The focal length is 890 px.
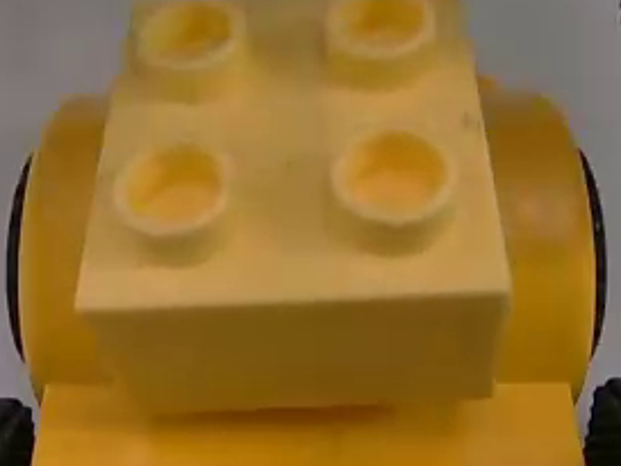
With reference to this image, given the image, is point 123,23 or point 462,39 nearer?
point 462,39

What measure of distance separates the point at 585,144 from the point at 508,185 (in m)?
0.05

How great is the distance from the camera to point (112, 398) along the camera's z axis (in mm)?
84

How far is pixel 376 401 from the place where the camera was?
77 mm

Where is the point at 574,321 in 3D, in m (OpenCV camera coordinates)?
(0.024, 0.008, 0.084)

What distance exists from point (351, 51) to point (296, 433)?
34mm

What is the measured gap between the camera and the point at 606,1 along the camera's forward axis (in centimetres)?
14.5

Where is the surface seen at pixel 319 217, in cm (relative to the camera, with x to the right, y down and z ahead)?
(0.1, -0.1, 6.8)

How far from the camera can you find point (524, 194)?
8.5cm

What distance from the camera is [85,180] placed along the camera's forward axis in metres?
0.09

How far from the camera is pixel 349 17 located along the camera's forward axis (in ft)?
0.25

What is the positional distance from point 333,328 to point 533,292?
2.4cm

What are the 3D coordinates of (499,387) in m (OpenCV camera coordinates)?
(0.017, 0.014, 0.085)

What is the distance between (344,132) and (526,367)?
30mm

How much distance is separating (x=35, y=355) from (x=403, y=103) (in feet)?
0.14

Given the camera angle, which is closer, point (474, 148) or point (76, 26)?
point (474, 148)

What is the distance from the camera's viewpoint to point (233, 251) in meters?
0.07

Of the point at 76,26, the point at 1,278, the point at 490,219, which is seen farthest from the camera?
the point at 76,26

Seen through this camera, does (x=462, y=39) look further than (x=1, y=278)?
No

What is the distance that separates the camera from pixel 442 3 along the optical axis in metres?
0.08

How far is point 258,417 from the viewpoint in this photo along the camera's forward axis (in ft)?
0.27

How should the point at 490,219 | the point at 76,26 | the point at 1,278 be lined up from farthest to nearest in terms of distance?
the point at 76,26 → the point at 1,278 → the point at 490,219

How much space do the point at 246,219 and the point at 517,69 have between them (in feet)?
0.27
